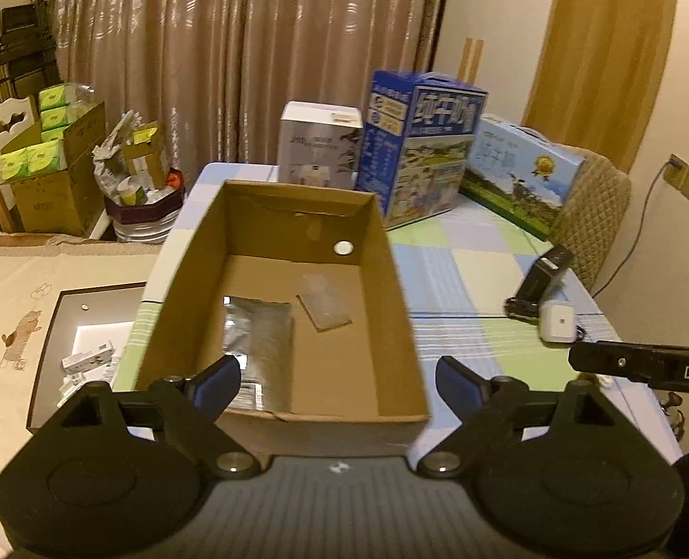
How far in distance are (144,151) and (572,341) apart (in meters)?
1.220

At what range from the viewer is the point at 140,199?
998 mm

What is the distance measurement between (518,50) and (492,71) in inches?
5.94

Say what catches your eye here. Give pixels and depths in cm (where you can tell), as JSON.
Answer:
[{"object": "open cardboard box", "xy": [388, 278], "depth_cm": 37.7}, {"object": "small clear bag", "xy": [323, 307]}, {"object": "white carton", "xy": [320, 144], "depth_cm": 56.3}, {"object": "silver foil pouch", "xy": [259, 339], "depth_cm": 36.0}]

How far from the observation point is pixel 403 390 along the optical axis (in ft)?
0.967

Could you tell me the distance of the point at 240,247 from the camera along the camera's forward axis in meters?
0.522

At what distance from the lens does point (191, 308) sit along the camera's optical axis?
34.6cm

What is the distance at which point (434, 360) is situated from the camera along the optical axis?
438 mm

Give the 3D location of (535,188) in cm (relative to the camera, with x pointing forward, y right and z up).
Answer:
(68.8, 42.7, 20.2)

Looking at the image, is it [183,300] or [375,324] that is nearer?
[183,300]

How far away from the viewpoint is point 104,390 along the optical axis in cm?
7.6

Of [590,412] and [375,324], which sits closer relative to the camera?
[590,412]

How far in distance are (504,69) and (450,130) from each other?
504 mm

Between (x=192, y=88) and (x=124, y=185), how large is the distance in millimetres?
705

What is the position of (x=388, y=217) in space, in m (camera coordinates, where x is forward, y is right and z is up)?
(0.620, 0.079, 0.111)

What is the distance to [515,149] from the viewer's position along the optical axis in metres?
0.684

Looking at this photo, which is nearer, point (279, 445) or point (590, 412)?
point (590, 412)

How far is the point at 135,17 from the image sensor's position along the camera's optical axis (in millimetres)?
1038
